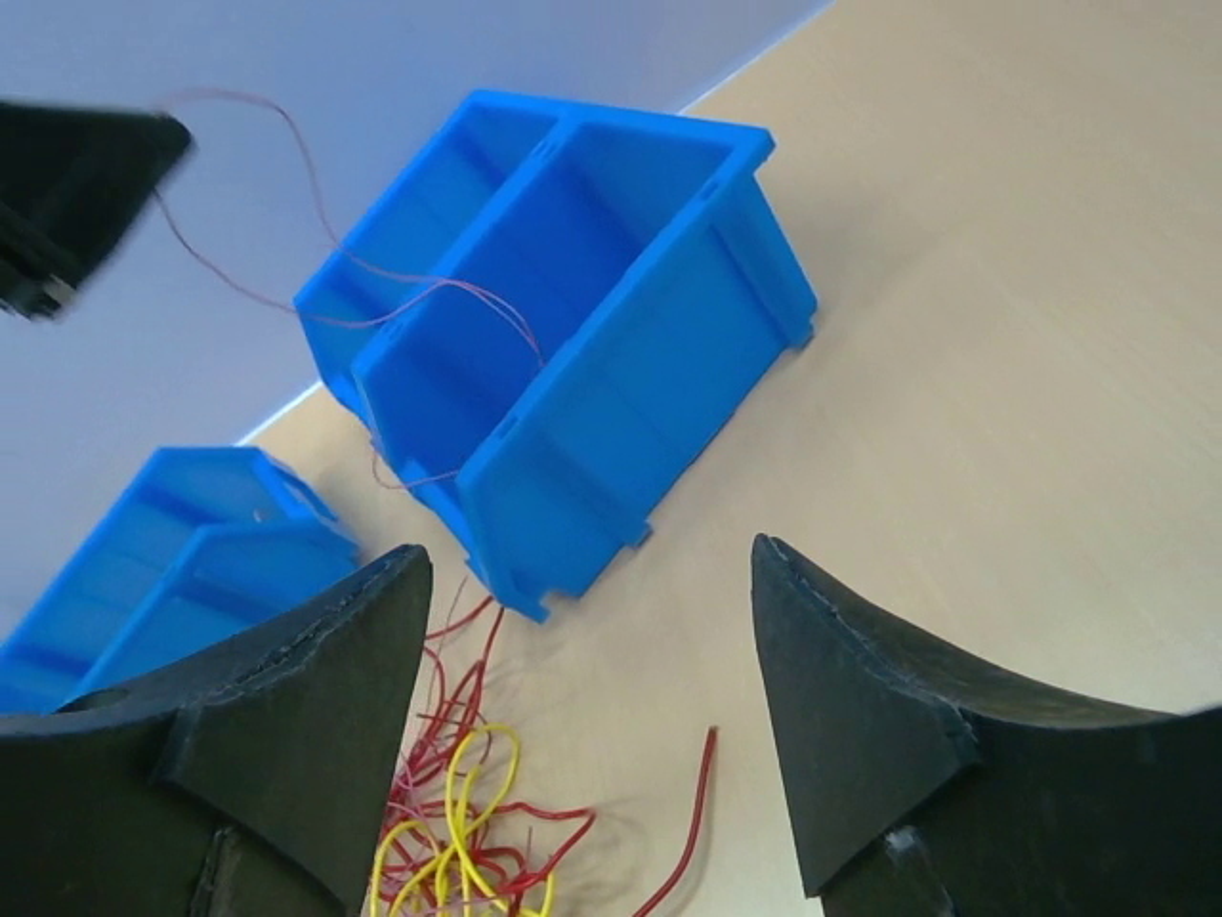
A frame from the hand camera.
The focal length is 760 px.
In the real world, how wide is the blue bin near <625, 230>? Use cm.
about 25.4 cm
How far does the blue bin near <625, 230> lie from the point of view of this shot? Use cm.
about 46.9 cm
